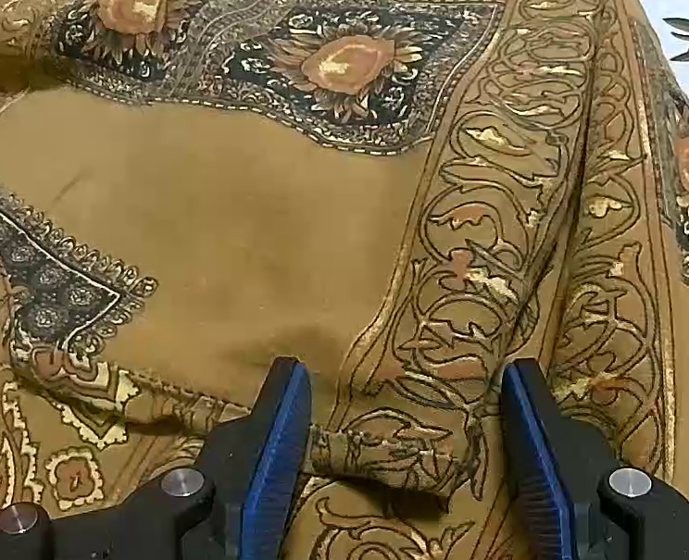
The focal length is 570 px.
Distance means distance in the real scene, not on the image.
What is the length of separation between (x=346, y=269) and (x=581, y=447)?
70 mm

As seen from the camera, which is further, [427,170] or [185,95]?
[185,95]

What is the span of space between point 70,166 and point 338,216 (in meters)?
0.103

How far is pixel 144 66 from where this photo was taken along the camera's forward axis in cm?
20.6

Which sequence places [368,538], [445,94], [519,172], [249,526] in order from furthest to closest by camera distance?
[445,94], [519,172], [368,538], [249,526]

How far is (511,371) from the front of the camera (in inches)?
4.31

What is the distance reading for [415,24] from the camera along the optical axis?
7.58 inches

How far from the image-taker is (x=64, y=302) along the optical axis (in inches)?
5.81

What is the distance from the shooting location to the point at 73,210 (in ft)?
0.556

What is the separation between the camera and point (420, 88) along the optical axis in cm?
17.0

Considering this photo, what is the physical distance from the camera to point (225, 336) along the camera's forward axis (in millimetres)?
136

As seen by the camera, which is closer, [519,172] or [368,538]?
[368,538]

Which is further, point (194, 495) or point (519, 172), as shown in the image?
point (519, 172)

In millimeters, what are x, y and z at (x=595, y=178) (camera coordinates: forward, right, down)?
(142, 66, -27)

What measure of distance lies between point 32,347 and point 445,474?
4.26 inches

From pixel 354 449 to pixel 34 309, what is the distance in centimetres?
9.9

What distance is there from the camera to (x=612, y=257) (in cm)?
12.7

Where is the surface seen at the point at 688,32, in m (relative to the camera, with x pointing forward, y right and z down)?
(0.217, 0.159, -0.114)

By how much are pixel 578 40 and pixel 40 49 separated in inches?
8.48

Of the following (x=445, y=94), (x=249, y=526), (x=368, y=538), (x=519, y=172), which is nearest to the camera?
(x=249, y=526)

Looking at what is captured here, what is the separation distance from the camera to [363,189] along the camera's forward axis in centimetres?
15.1

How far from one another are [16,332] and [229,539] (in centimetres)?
10.2

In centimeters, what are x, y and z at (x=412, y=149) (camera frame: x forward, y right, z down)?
(15.5, 1.8, -3.6)
